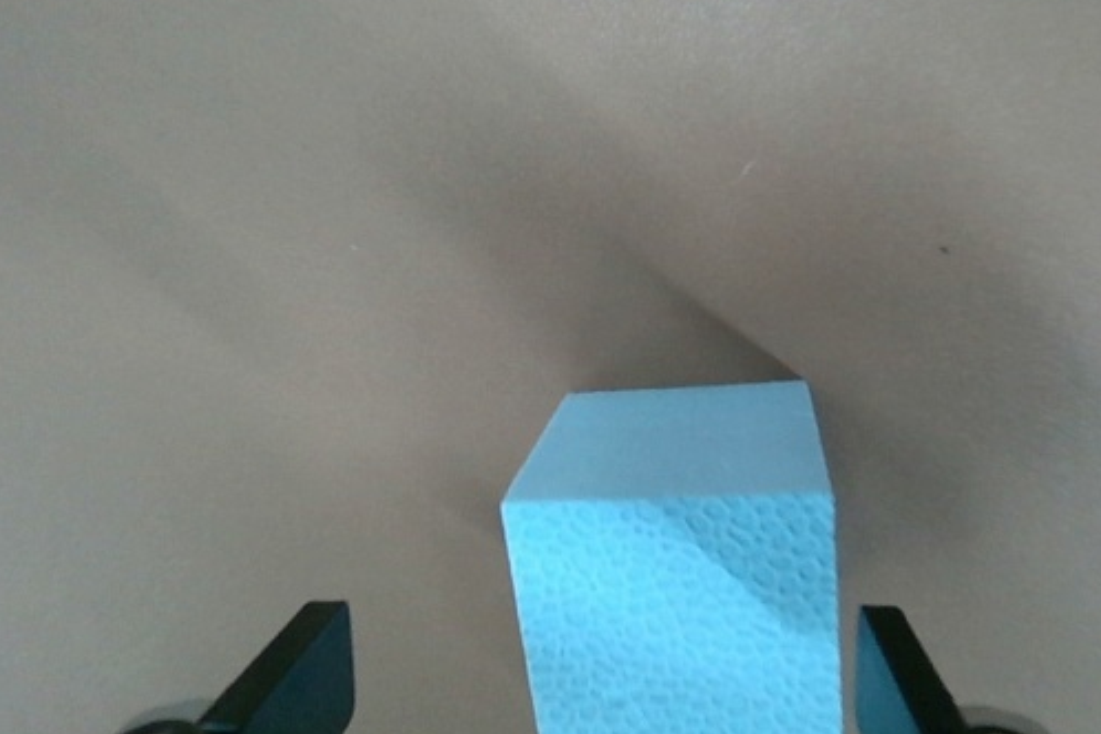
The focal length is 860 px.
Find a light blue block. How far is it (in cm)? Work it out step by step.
Position in the image: (666, 514)
Edges: (515, 591), (833, 575)
Size in pixels = √((833 − 515)² + (591 − 575)²) = 318 px
Physical size ≈ 5.9 cm
Distance from the camera = focal length × physical size / size in pixels = 860 × 5.9 / 318 = 16.0 cm
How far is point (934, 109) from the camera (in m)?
0.189
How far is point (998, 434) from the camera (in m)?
0.207
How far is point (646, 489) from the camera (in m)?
0.158
